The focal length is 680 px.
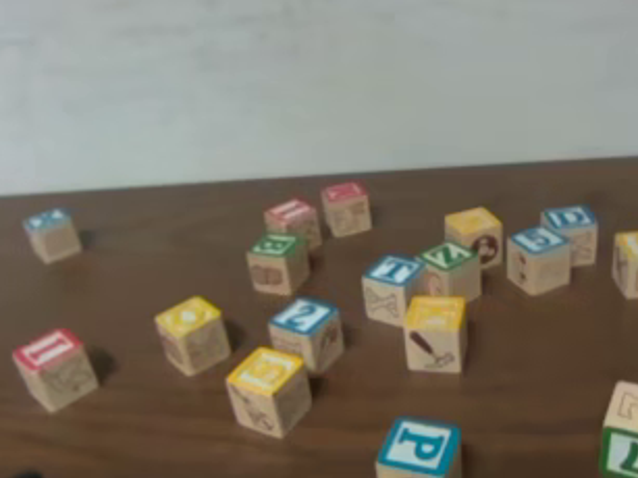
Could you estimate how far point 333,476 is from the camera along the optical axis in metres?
0.312

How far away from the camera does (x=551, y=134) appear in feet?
1.927

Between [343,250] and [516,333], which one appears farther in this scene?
[343,250]

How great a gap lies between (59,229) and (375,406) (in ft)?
1.050

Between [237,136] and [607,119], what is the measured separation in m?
0.330

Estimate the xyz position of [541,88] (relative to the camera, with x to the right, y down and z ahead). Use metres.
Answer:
(0.191, -0.129, 0.569)

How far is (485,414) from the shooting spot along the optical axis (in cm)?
33.2

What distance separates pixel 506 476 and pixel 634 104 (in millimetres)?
396

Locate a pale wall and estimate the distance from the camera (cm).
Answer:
(395, 17), 56.4 cm

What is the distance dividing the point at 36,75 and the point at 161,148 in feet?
0.402

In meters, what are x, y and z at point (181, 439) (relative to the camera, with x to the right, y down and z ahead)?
(-0.070, 0.104, 0.353)

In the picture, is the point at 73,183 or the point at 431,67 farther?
the point at 73,183

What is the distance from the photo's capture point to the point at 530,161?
60.2cm

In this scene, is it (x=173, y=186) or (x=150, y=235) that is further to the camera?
(x=173, y=186)

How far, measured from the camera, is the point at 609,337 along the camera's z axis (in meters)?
0.369

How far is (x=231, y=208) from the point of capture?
23.54 inches

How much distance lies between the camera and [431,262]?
41.2 centimetres

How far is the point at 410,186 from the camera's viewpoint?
1.943 feet
